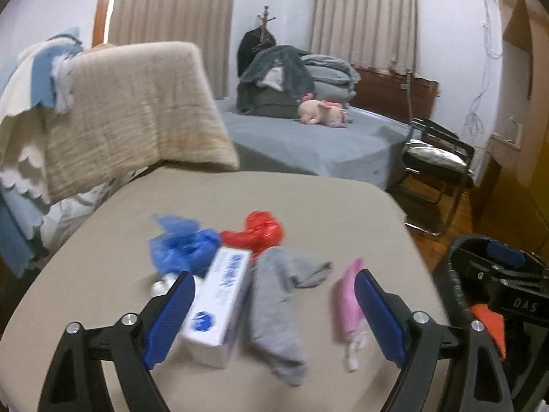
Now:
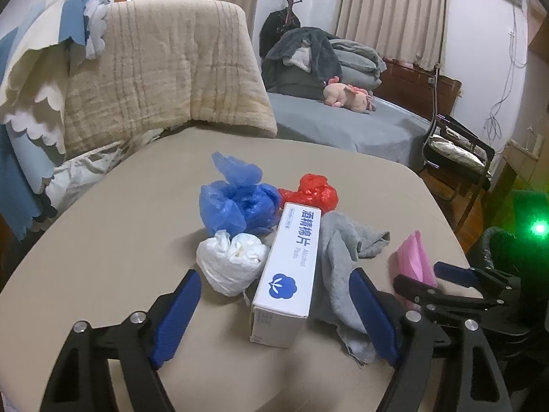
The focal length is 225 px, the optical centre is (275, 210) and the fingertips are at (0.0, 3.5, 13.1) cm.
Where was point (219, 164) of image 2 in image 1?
[159, 222]
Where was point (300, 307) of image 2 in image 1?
[216, 338]
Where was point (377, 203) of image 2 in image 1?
[329, 230]
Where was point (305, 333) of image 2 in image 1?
[239, 357]
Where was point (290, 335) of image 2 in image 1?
[219, 359]
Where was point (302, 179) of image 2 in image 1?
[247, 218]
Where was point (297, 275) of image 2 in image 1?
[216, 313]
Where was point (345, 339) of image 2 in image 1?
[273, 364]
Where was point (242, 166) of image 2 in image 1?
[179, 222]
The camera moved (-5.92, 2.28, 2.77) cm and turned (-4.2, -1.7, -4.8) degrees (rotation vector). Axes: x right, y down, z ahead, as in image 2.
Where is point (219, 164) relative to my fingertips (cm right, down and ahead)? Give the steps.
Same point in image 1: (159, 222)
Lens distortion: too large to triangulate
Depth ≈ 16.3 cm
Right of the camera ≈ -4.2 cm
Down from the camera ≈ -3.5 cm
Offset = (right, down, depth) - fingertips = (-4.2, -3.5, 16.3) - (0.0, 3.5, 13.1) = (-4.2, -7.0, 3.2) cm
Between the fingers? no
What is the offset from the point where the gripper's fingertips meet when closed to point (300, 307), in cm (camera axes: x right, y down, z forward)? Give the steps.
Same point in image 1: (216, 338)
Lens distortion: too large to triangulate
Depth ≈ 11.5 cm
Right of the camera ≈ 1.4 cm
Down from the camera ≈ 5.3 cm
Offset = (right, down, depth) - fingertips = (1.4, 5.3, 11.5) - (0.0, 3.5, 13.1) = (1.4, 1.8, -1.6) cm
Between the fingers? maybe
